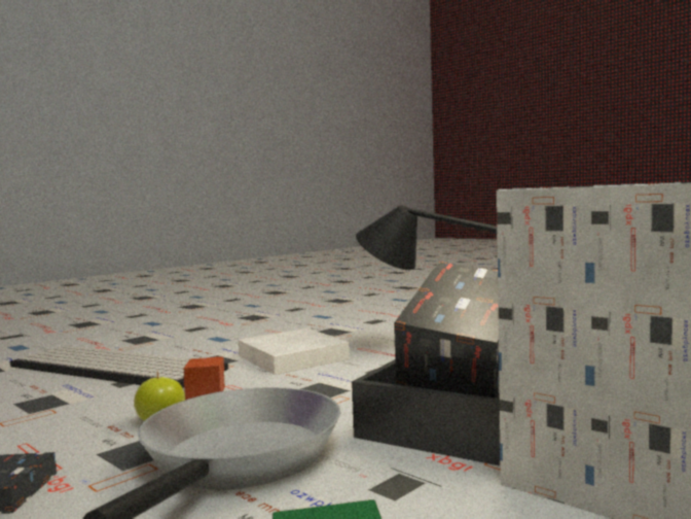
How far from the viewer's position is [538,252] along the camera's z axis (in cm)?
58.3

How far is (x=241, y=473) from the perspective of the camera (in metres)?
0.657

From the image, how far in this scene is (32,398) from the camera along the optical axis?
3.417 feet

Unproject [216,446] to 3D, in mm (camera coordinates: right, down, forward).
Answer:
(-161, 234, 781)

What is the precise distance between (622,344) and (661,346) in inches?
1.32

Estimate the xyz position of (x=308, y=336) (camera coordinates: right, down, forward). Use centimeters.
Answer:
(-7.3, 15.5, 124.4)

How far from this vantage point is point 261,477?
2.193 ft

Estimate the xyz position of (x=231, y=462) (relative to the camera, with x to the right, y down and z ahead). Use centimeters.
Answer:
(-11.8, 21.1, 64.6)

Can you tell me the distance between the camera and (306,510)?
1.803 ft

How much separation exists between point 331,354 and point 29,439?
505 millimetres

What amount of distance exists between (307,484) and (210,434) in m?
0.208

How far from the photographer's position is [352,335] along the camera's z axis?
1.395 meters

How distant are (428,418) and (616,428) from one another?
0.781ft

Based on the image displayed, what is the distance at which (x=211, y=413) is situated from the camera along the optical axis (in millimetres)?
849

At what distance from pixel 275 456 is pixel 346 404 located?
27.7 cm

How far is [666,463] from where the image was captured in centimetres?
51.9

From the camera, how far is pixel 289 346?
1163 mm
